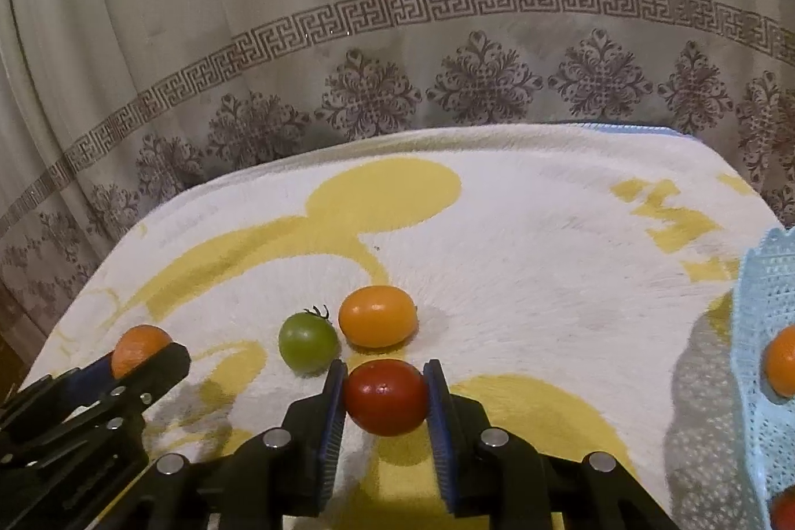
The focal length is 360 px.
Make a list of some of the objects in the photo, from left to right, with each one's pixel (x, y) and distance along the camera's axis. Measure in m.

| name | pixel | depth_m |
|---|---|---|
| green tomato | [308, 343] | 0.192 |
| orange tomato | [371, 317] | 0.191 |

